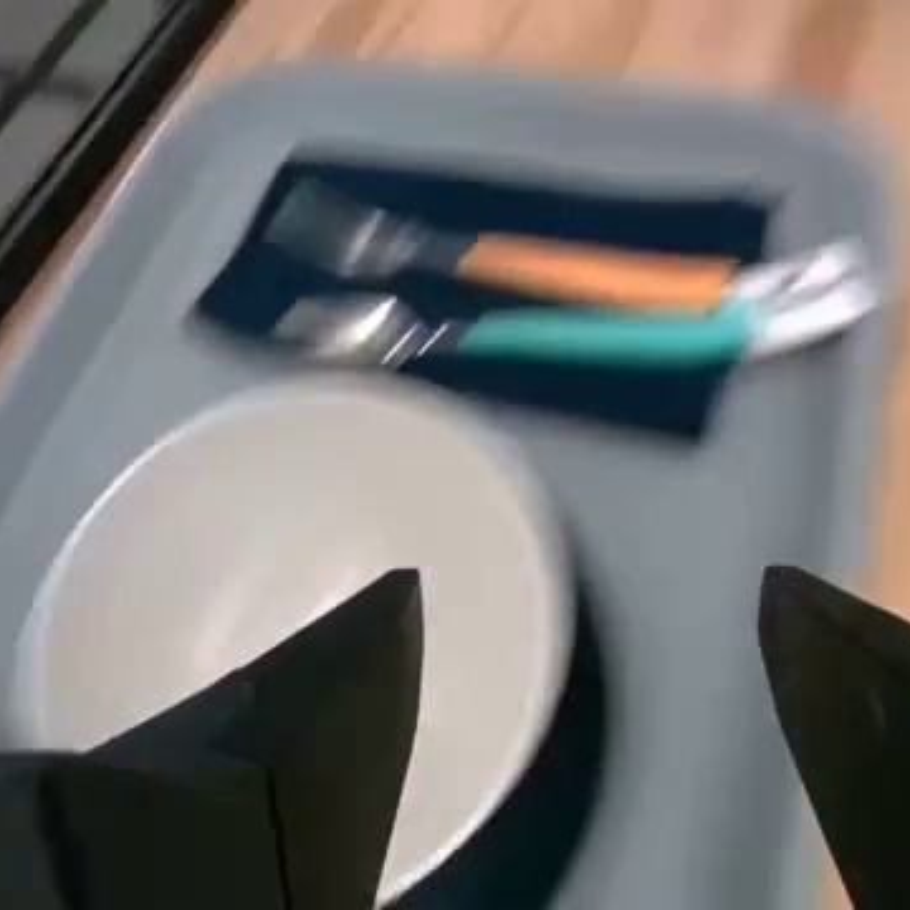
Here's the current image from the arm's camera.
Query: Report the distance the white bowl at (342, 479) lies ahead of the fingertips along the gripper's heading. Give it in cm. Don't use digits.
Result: fourteen centimetres
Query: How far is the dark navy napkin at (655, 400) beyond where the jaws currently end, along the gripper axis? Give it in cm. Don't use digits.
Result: twenty-one centimetres
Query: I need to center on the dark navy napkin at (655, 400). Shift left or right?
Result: right
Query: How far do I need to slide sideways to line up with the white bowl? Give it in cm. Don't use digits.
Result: left: seven centimetres
